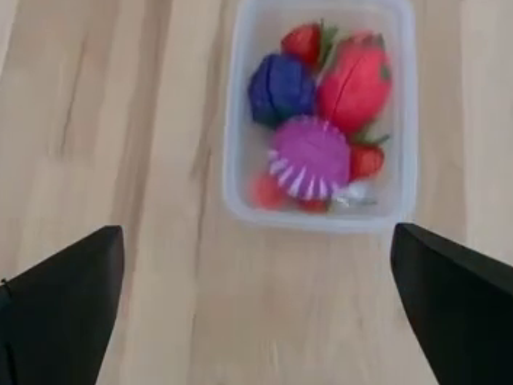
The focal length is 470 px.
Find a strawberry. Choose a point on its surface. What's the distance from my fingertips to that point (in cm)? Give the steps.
Where the fingertips would meet: at (257, 243), depth: about 10.9 cm
Strawberry: at (307, 39), depth: about 34.8 cm
Forward = object depth - fingertip depth = 34.8 - 10.9 = 23.9 cm
Right of the fingertips: about 6.1 cm
Down from the fingertips: about -11.0 cm
Distance = sqrt(forward^2 + right^2 + down^2) = sqrt(23.9^2 + 6.1^2 + (-11.0)^2) = 27.0 cm
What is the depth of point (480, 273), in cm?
7.8
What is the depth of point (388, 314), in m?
0.326
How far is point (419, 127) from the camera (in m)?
0.355
